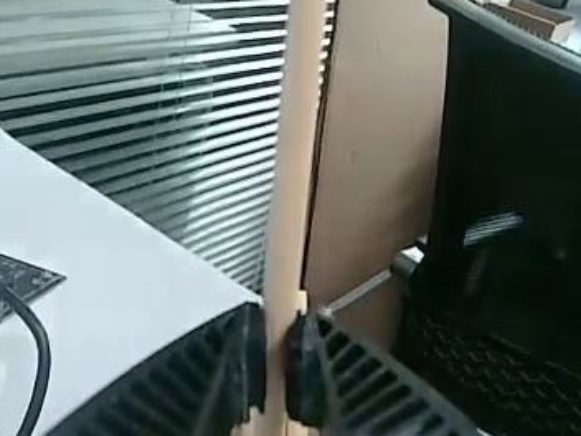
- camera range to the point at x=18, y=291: 453 millimetres
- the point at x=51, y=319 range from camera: 444 millimetres
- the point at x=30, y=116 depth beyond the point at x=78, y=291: 353 millimetres
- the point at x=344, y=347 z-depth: 117 millimetres
